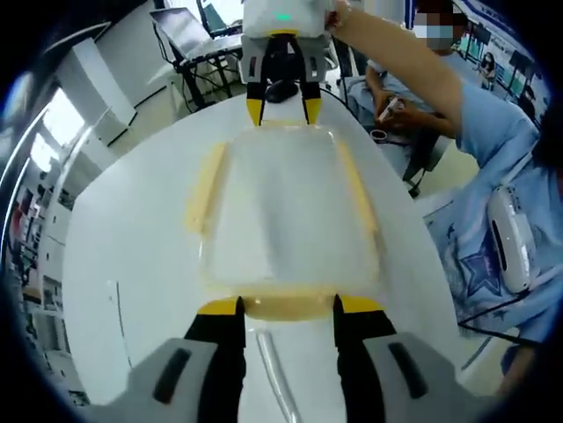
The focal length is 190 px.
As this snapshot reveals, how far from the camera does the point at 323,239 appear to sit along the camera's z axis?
188mm

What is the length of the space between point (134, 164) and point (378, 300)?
0.697 m

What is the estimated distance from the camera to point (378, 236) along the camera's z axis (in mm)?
236

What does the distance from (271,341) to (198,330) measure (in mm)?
173

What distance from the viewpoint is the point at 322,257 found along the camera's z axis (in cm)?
17.9

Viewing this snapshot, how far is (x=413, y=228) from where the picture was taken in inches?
9.09

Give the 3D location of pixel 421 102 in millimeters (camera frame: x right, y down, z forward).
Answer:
(538, -429, 498)

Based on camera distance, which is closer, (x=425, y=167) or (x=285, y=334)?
(x=285, y=334)

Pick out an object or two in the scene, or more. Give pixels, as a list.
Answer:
- clear storage box (285, 211)
- round white bench (123, 256)

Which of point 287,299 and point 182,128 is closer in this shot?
point 287,299

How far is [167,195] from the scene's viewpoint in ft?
1.091

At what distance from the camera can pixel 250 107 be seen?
0.671ft

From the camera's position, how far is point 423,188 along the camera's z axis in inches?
34.65

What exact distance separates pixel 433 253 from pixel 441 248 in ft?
0.570

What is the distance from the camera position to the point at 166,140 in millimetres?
435

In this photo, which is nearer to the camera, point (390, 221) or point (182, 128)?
point (390, 221)

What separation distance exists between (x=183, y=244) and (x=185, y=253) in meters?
0.017

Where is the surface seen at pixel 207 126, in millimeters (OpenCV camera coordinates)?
(-207, -218, 417)
